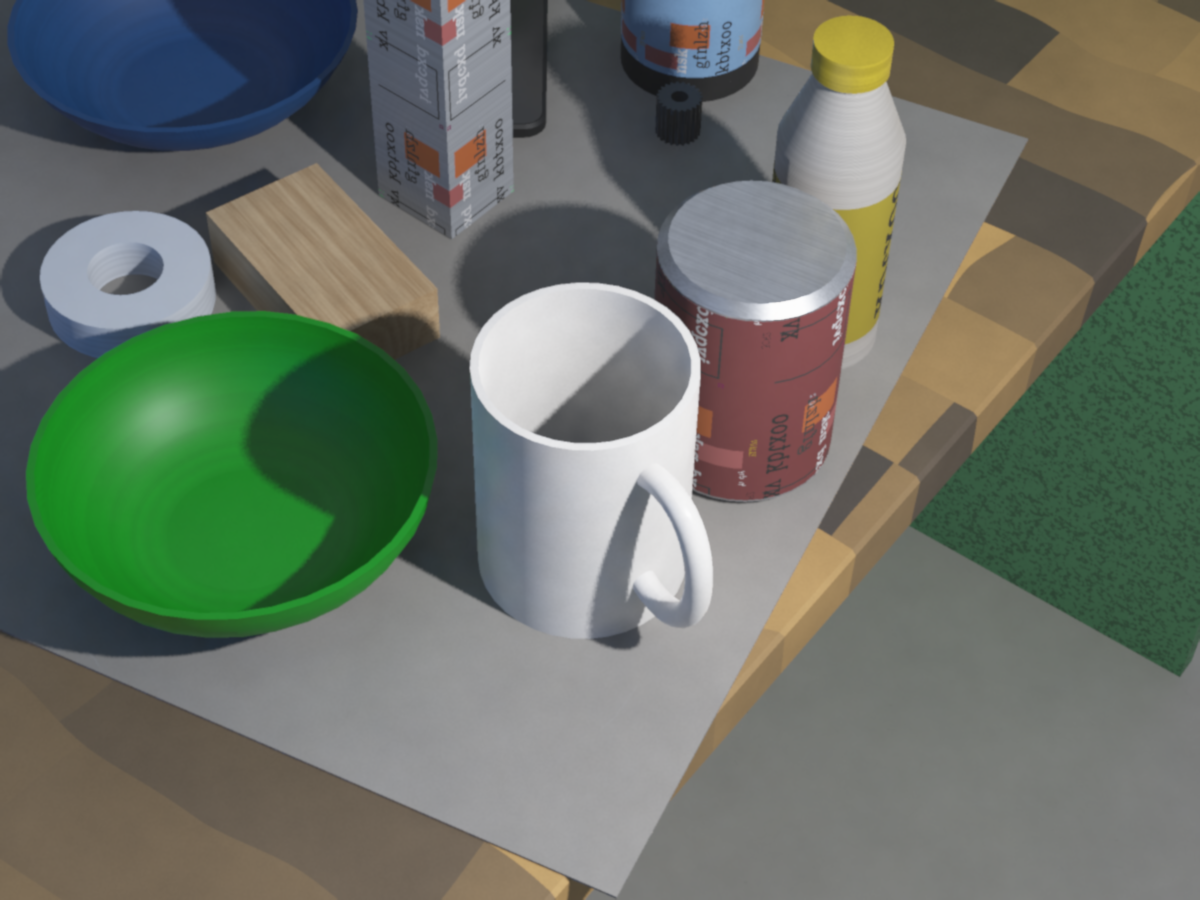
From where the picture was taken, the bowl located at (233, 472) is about 88 cm away.
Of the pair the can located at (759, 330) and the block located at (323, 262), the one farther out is the block.
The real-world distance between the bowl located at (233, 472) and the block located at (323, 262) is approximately 10 cm.
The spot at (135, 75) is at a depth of 104 cm.
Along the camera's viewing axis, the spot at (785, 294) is 80 cm out.
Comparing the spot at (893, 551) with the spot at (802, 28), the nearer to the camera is the spot at (802, 28).
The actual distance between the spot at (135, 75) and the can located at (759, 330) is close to 39 cm.
